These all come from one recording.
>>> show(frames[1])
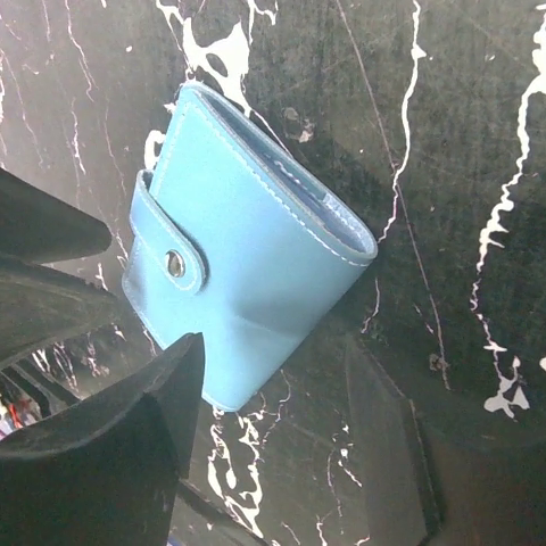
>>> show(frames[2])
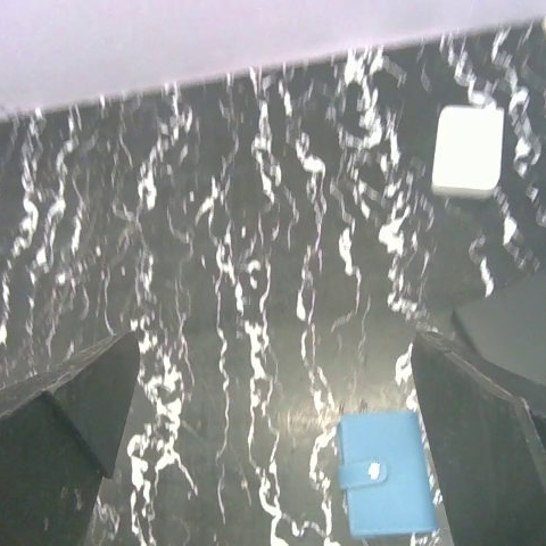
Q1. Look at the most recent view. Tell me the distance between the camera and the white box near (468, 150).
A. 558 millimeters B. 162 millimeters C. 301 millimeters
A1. A.

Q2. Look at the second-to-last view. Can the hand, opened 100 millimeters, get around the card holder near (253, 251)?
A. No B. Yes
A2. B.

